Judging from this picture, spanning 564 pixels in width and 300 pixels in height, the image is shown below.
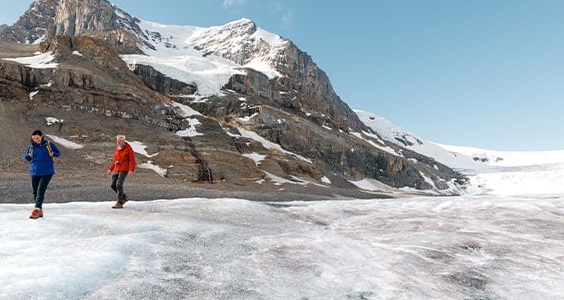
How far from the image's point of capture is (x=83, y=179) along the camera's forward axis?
27.8 meters

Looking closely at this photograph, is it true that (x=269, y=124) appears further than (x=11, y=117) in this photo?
Yes

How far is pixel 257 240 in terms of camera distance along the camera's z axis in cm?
795

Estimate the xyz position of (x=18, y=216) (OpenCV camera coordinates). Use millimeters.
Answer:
(-6871, 1738, 8635)

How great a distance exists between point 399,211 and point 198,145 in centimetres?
3929

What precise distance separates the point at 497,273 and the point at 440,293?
69.3 inches

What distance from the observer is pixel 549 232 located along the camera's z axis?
9.81 metres

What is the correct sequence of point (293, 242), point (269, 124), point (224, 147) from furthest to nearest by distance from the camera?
point (269, 124) → point (224, 147) → point (293, 242)

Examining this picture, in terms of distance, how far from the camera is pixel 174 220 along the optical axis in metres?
8.95

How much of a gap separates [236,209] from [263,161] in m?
41.2

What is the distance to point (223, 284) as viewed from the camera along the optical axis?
490 centimetres

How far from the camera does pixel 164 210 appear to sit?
11.0 meters

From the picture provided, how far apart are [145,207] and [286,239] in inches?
231

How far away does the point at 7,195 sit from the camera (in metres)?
17.7

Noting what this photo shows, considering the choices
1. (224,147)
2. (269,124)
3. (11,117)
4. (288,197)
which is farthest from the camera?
(269,124)

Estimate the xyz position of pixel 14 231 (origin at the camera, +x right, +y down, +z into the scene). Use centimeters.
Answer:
(-535, 163, 661)

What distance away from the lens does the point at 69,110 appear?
45.5m

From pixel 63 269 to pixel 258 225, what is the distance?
18.5 feet

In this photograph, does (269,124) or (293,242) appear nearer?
(293,242)

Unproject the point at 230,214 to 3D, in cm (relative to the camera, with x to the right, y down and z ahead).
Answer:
(-165, 206, 1079)

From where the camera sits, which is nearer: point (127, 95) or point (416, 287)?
point (416, 287)

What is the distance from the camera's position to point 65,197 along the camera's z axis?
18258 mm

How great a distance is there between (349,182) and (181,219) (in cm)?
6460
